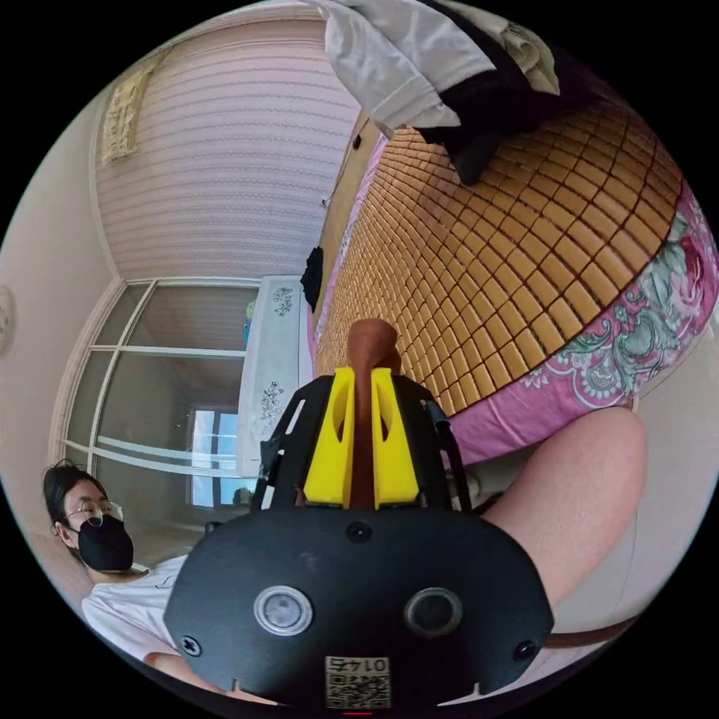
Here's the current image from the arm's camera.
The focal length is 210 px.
the spot at (x=541, y=423) distance to camera (centimetres):
17
the spot at (x=189, y=284) distance to camera (centimetres):
180
the spot at (x=420, y=249) distance to camera (centimetres):
36
